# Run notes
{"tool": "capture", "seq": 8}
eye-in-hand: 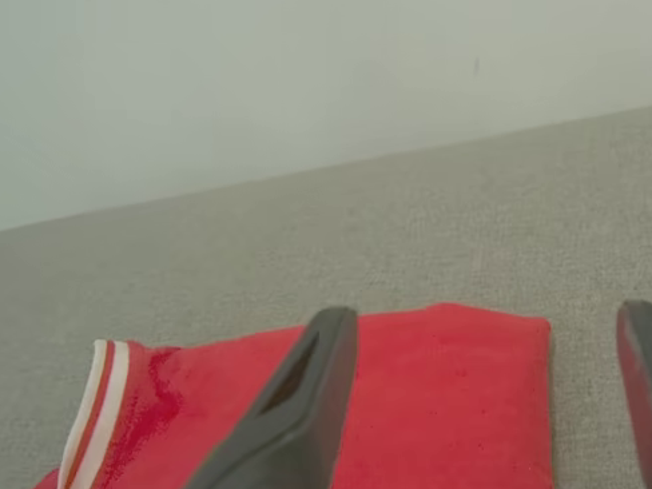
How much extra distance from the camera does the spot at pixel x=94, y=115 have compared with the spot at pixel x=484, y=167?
386 millimeters
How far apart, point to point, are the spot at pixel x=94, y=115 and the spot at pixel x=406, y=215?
514 millimeters
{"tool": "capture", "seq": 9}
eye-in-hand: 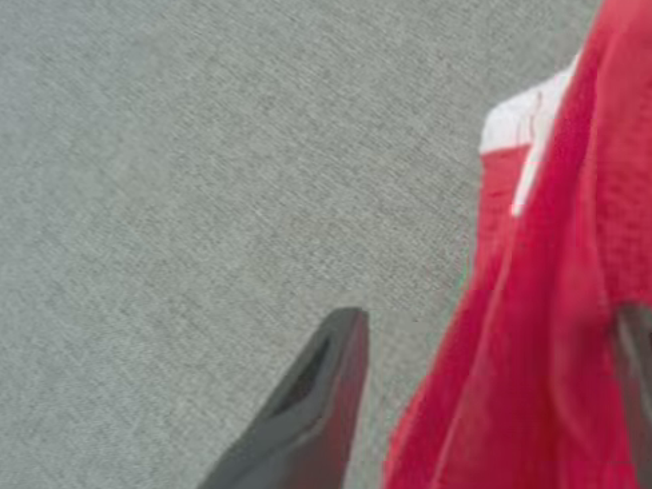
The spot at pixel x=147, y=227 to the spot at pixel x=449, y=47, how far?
112 millimeters
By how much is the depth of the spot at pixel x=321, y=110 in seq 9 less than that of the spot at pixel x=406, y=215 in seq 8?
192 millimeters
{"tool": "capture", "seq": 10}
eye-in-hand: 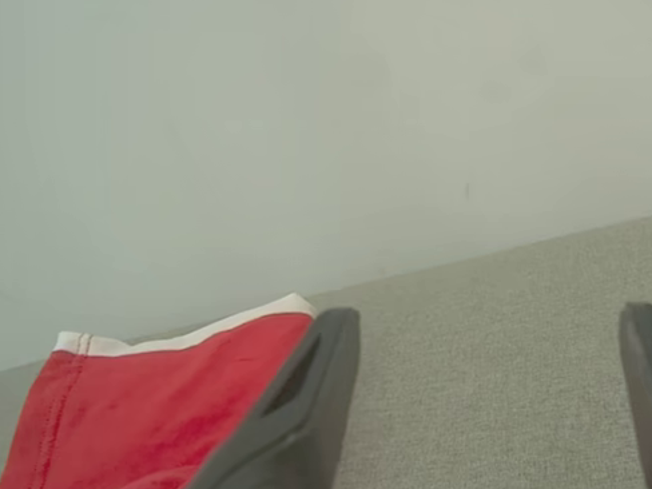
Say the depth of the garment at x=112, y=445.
351 millimeters
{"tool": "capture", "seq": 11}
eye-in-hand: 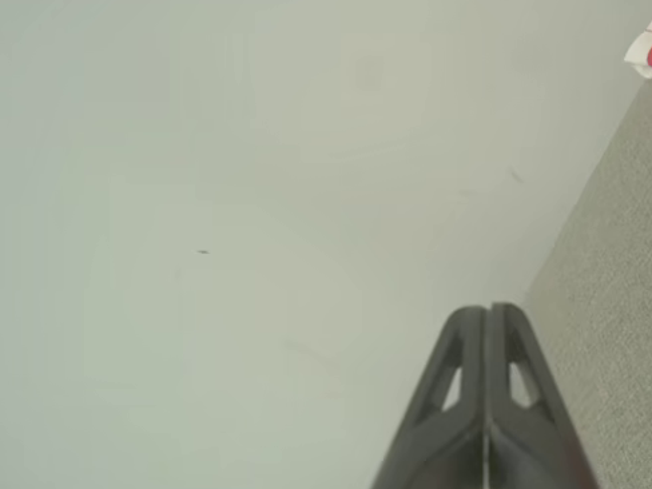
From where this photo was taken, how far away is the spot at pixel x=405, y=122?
582 millimeters
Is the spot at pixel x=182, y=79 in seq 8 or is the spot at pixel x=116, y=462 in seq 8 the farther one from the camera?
The spot at pixel x=182, y=79 in seq 8
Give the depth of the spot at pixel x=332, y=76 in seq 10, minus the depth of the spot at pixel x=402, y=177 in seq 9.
459 millimeters
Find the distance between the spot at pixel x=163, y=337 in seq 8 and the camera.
388 millimeters
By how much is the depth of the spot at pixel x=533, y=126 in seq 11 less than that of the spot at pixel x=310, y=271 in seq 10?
193 millimeters
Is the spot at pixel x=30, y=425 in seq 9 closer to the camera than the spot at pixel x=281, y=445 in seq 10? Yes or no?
No
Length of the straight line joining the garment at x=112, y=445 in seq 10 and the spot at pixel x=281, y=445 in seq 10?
295 millimeters
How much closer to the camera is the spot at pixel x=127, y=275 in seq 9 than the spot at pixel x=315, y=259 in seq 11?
429 millimeters
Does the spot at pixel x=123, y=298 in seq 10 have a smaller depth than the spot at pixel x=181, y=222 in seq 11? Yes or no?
No
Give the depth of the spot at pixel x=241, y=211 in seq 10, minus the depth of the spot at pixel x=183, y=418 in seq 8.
448 millimeters
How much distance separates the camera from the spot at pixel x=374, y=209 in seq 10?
691 millimeters
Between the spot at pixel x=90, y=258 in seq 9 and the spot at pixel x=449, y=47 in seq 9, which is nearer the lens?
The spot at pixel x=449, y=47 in seq 9
